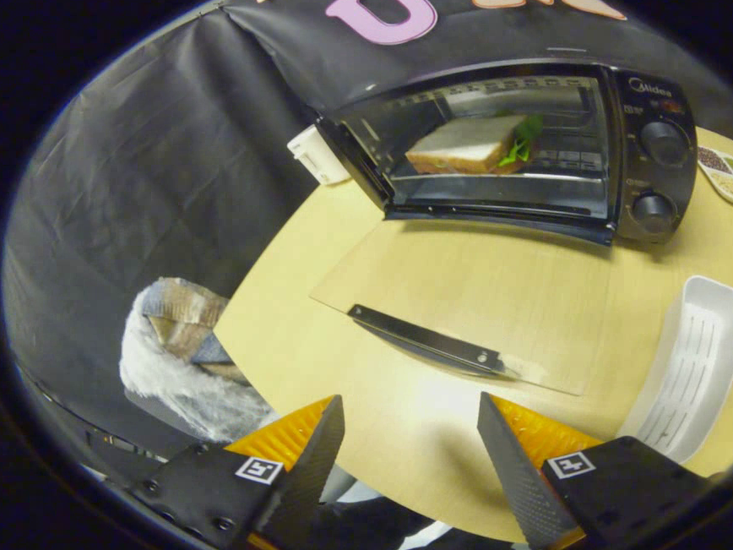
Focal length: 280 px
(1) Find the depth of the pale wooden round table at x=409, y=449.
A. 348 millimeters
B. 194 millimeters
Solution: B
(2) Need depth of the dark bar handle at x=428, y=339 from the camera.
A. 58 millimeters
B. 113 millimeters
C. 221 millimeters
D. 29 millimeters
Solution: C
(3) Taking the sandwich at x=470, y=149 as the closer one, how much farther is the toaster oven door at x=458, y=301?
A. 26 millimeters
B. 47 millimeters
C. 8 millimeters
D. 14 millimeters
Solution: B
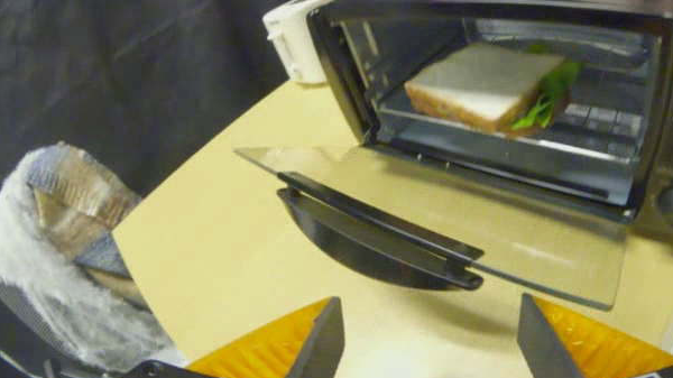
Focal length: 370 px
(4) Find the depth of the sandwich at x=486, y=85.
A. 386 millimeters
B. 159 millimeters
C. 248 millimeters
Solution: C
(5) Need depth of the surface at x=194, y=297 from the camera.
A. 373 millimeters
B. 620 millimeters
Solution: A
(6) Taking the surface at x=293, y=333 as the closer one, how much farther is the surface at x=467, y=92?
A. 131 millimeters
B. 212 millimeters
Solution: A
